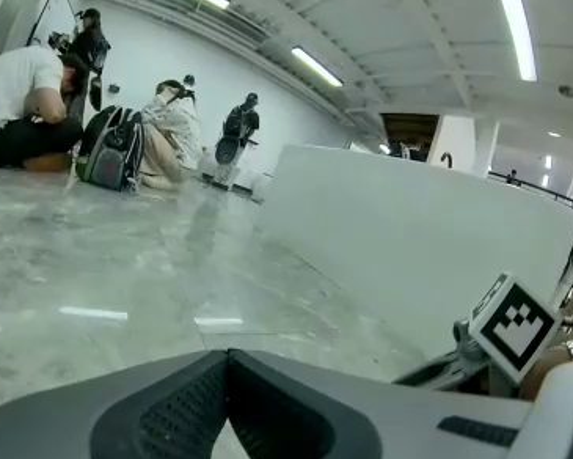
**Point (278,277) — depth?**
Approximately 81.4 centimetres

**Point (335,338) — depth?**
Approximately 56.5 centimetres

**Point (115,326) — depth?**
Approximately 28.0 centimetres

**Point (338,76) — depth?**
Approximately 423.1 centimetres

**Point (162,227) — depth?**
Approximately 77.3 centimetres

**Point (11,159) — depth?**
Approximately 57.2 centimetres

